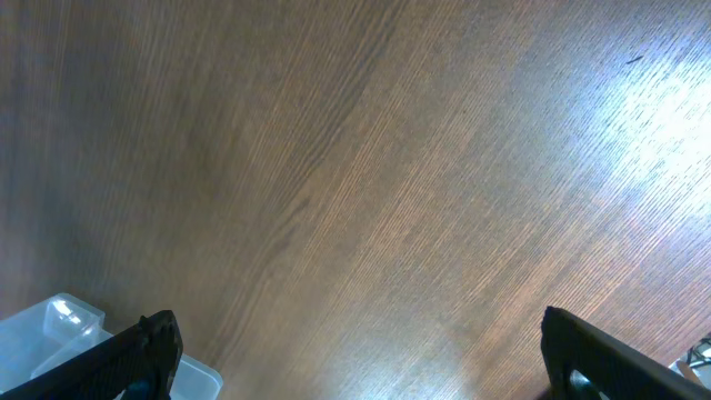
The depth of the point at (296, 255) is 370 mm.
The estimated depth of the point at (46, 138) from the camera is 377 mm.
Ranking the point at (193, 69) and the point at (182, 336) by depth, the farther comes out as the point at (182, 336).
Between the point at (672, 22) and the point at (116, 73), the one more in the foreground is the point at (672, 22).
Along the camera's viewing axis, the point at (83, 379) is 65 mm out.
